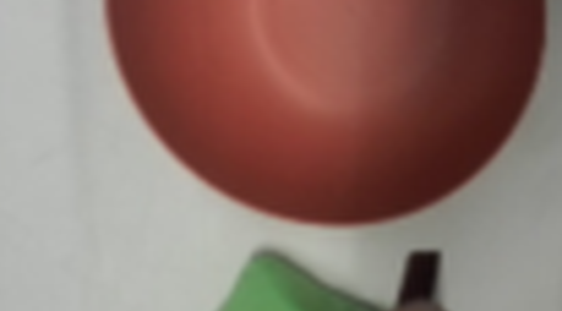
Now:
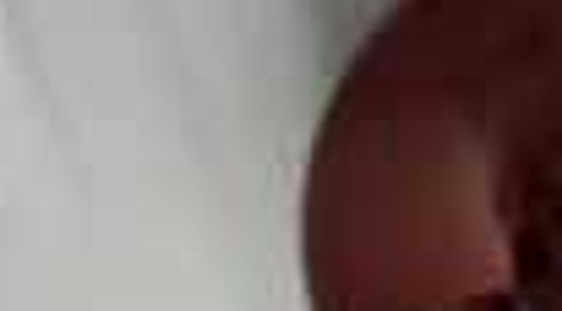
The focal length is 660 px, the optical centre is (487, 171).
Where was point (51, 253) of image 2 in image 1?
out of view
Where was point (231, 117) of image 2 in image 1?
out of view
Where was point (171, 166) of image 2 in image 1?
out of view
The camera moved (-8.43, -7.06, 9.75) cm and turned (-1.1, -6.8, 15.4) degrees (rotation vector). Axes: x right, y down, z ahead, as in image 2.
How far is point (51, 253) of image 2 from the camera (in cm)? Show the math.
In image 1: out of view, so can't triangulate
Depth by eye ~ 23.2 cm
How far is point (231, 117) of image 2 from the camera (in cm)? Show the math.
In image 1: out of view, so can't triangulate
Depth by eye ~ 21.8 cm
